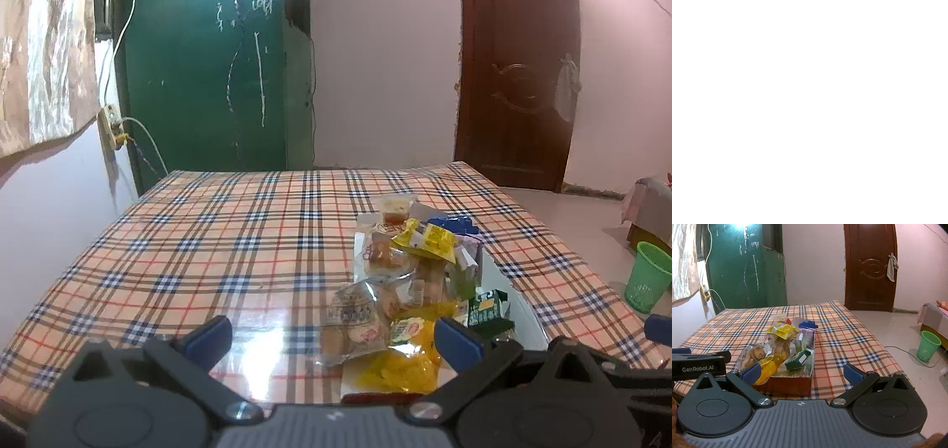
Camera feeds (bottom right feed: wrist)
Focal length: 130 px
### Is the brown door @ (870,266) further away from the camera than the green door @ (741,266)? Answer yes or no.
yes

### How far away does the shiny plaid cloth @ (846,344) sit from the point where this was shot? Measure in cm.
About 40.9 cm from the camera.

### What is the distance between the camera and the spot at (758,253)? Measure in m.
Around 0.813 m.

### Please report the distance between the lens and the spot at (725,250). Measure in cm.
It's 78.2 cm away.

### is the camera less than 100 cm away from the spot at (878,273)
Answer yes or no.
no

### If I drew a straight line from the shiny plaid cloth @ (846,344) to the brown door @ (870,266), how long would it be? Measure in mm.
Looks like 1713 mm.

